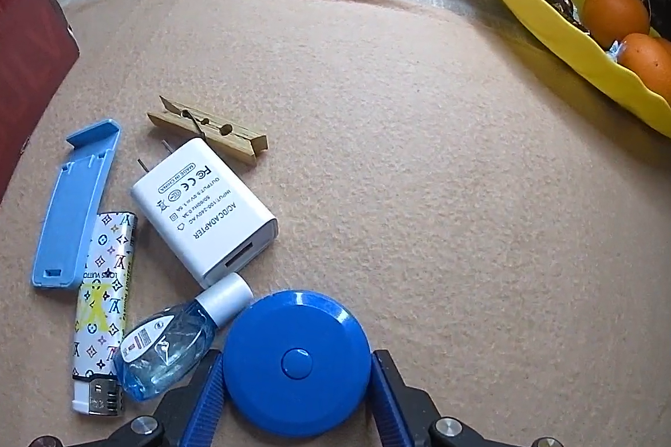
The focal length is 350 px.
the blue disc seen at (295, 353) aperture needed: 5 centimeters
